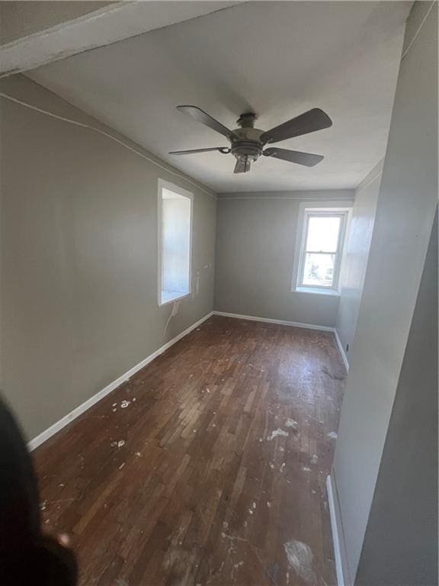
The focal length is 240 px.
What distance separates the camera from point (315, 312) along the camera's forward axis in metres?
4.23

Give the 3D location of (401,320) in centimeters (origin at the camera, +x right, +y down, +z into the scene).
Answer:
(59, 9, 79)

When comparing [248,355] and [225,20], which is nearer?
[225,20]

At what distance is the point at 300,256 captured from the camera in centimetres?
425

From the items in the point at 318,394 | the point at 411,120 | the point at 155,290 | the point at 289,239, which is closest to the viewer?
the point at 411,120

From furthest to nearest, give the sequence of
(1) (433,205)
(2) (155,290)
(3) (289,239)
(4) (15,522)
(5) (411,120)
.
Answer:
(3) (289,239), (2) (155,290), (5) (411,120), (1) (433,205), (4) (15,522)

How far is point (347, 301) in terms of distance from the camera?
3.36 metres

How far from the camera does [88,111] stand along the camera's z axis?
178 cm

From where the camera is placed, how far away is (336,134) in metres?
1.96

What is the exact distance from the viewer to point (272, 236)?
4.25 meters

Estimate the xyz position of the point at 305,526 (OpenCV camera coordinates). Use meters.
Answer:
(0.45, 1.23, 1.28)

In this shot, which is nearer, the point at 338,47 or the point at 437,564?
the point at 437,564

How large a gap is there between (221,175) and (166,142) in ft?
3.74

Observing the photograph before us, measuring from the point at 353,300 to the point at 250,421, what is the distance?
1.94 m

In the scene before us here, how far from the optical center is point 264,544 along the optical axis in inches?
46.9

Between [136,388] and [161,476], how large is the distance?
1.02m

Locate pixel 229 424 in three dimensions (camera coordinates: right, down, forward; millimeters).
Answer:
(84, 1072, 1979)

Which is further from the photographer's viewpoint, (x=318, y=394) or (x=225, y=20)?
(x=318, y=394)

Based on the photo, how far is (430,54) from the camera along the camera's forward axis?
0.76 m

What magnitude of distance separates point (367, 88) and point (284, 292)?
319 centimetres

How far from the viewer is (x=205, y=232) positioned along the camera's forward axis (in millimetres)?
4066

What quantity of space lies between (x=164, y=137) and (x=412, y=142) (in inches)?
75.6

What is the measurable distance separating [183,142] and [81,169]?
92cm
